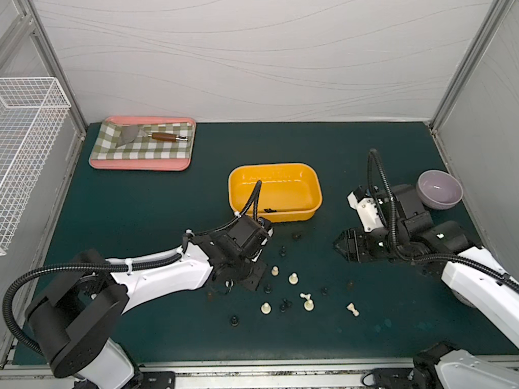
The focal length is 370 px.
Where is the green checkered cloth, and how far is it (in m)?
(143, 146), 1.173 m
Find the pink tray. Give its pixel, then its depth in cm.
(122, 164), 112.9 cm
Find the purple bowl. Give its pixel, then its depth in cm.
(436, 189), 104.9 cm
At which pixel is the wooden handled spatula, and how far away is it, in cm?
(128, 132), 120.7 cm
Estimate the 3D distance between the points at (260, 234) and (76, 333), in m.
0.35
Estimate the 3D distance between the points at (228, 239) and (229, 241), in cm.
0.3
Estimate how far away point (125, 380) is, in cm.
62.4
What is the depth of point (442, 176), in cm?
103.7
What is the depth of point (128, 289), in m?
0.47
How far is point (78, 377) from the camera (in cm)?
46.0
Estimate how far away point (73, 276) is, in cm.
46.9
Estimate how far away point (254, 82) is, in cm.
114.9
